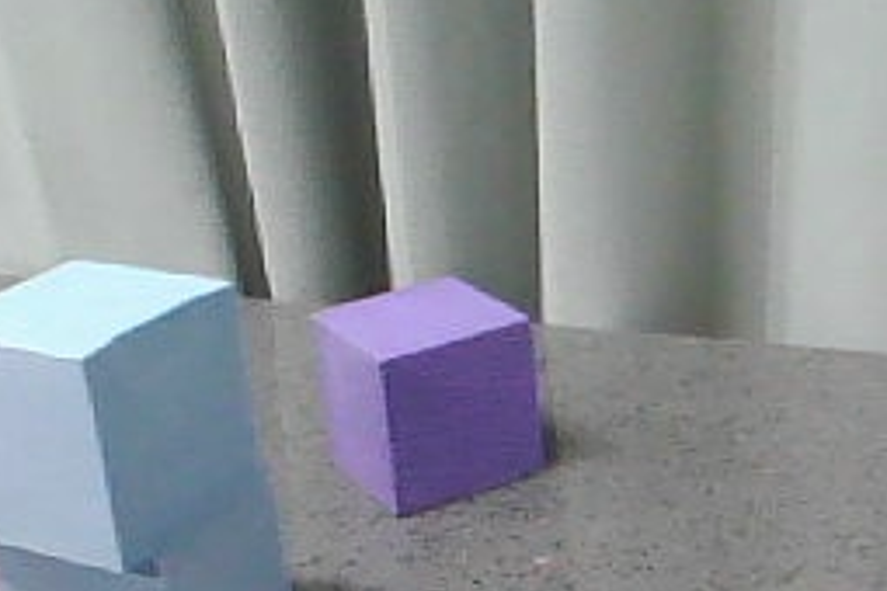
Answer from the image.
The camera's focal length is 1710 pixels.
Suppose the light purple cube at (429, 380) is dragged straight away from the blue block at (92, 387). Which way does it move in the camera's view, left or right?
Right.
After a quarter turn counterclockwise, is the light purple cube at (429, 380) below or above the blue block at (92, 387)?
Above.
